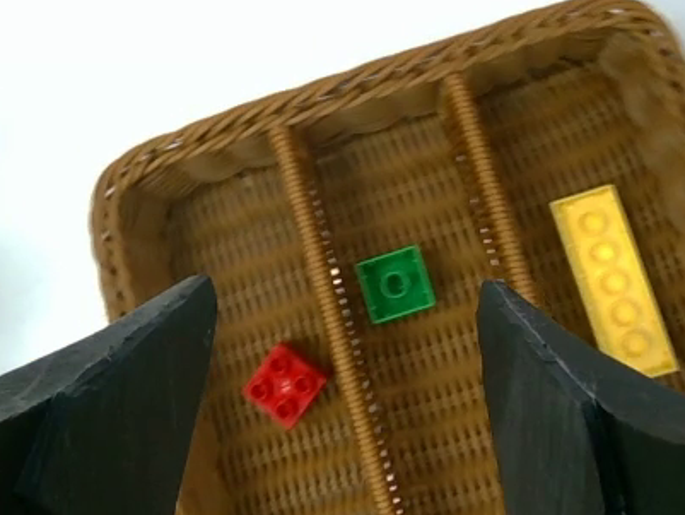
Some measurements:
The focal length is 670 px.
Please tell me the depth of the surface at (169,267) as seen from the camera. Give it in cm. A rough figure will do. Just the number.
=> 37
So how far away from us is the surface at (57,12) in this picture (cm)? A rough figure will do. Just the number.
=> 41
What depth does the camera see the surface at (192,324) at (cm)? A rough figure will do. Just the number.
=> 13
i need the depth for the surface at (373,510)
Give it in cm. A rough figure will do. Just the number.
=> 35
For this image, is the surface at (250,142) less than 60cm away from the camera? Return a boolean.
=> true
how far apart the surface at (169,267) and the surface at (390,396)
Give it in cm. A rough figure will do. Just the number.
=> 14
